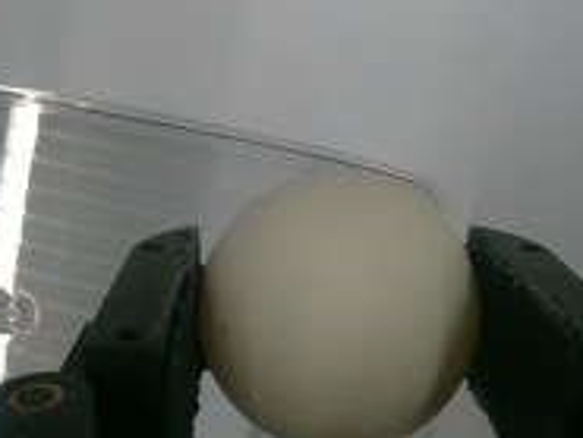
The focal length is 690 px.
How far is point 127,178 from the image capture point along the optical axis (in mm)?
248

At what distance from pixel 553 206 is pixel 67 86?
18.1 centimetres

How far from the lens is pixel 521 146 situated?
0.249 m

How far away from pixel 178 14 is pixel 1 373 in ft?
0.494

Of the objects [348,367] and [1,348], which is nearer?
[348,367]

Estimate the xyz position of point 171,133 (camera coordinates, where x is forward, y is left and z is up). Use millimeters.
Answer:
(246, 43, 30)

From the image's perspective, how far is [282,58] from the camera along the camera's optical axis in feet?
0.800

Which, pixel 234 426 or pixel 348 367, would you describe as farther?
pixel 234 426

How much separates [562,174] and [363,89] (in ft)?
0.258

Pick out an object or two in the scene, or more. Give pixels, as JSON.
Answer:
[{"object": "white ball", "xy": [338, 313]}]

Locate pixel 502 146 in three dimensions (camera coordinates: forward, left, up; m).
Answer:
(0.249, -0.076, 0.026)

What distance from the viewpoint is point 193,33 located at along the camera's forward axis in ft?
0.794

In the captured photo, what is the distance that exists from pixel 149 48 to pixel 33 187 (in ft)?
0.216

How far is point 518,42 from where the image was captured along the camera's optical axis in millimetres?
244

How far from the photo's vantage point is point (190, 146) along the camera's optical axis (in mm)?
247

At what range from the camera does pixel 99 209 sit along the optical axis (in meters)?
0.249

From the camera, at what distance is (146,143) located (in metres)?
0.246
